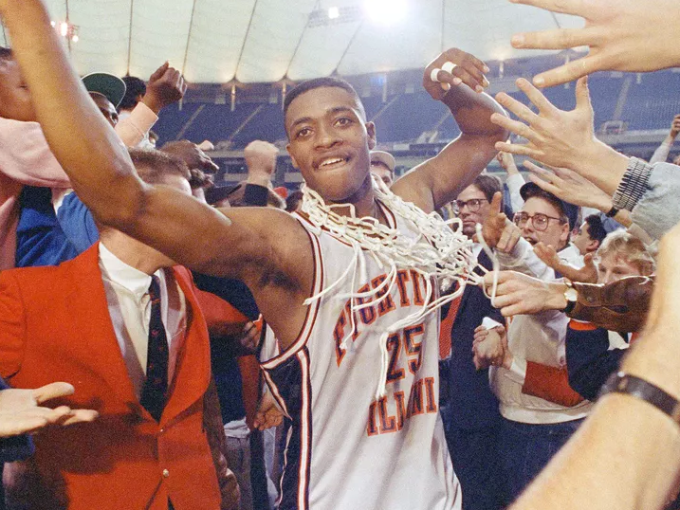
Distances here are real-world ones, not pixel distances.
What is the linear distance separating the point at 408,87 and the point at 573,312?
1908 centimetres

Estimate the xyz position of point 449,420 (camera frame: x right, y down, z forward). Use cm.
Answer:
(74, 112, 413)

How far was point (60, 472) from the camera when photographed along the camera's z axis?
2.04 meters

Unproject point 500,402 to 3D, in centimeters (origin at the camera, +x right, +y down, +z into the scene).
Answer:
(97, 89, 368)

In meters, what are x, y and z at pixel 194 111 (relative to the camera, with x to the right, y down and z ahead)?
(-5.20, -5.15, 21.85)

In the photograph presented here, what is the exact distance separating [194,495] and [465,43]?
1793 cm

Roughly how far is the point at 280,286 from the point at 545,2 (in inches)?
44.7

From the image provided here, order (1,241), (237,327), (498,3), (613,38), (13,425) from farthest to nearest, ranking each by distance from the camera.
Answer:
(498,3) > (237,327) > (1,241) > (13,425) > (613,38)

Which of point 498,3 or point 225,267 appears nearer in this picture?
point 225,267

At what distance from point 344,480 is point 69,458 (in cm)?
92

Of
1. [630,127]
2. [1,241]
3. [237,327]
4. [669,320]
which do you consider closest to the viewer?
[669,320]

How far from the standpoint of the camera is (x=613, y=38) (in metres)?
1.32

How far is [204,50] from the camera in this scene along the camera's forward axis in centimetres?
1743

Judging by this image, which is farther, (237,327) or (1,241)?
(237,327)

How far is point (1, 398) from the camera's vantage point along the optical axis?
166cm

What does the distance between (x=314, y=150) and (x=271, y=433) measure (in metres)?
2.48

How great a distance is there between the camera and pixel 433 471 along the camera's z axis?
7.18ft

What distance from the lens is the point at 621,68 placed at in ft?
4.49

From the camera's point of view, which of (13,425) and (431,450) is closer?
(13,425)

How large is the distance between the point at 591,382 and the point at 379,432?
1225 mm

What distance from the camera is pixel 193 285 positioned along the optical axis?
115 inches

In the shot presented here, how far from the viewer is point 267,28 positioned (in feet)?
55.6

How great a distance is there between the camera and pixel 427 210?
2.74 meters
